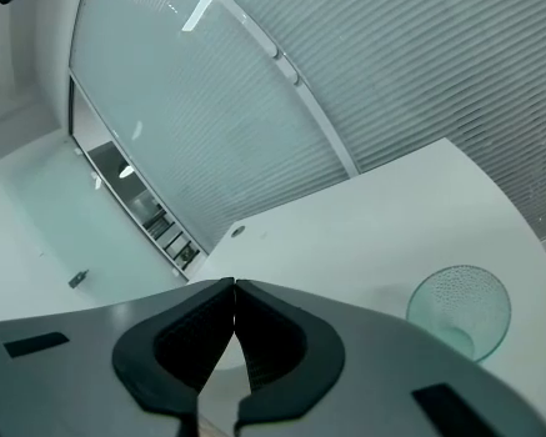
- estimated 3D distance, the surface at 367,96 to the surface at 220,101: 49.3 centimetres.
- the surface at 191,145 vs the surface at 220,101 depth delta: 16.7 centimetres.
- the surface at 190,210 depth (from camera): 106.4 centimetres.
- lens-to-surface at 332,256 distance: 36.7 centimetres.
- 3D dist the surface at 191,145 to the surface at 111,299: 166.7 centimetres.
